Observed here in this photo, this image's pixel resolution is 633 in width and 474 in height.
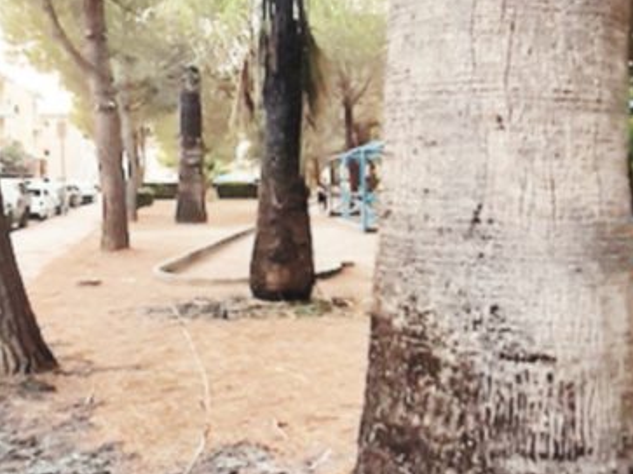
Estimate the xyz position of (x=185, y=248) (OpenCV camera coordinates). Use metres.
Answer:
(-2.59, 0.23, 17.94)

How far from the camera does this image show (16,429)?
16.6 ft

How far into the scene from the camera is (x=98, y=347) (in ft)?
25.0

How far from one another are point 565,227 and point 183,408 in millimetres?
3928

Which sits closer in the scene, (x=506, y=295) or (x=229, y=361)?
(x=506, y=295)

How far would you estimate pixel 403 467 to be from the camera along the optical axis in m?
2.15

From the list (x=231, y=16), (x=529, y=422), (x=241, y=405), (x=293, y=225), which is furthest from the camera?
(x=231, y=16)

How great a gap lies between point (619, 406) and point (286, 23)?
7.90 meters

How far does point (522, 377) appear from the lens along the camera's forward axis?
6.66ft

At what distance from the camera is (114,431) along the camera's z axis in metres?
5.07

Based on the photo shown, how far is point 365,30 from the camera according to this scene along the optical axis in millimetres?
33768

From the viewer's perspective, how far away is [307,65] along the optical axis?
9.62 meters

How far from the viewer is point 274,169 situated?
9572mm

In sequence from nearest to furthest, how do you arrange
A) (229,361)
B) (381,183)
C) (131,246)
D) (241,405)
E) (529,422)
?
(529,422)
(381,183)
(241,405)
(229,361)
(131,246)

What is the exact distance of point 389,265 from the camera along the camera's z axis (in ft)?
7.39

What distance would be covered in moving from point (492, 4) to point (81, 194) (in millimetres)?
52429

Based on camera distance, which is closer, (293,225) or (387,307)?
(387,307)

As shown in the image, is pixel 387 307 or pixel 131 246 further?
pixel 131 246

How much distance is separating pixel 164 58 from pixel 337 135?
1292 cm

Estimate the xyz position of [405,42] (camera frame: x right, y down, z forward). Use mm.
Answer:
(212, -467, 2243)

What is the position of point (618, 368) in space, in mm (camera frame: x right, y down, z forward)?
(679, 298, 2082)

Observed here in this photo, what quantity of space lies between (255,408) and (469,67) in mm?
3846

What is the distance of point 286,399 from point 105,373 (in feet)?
5.01
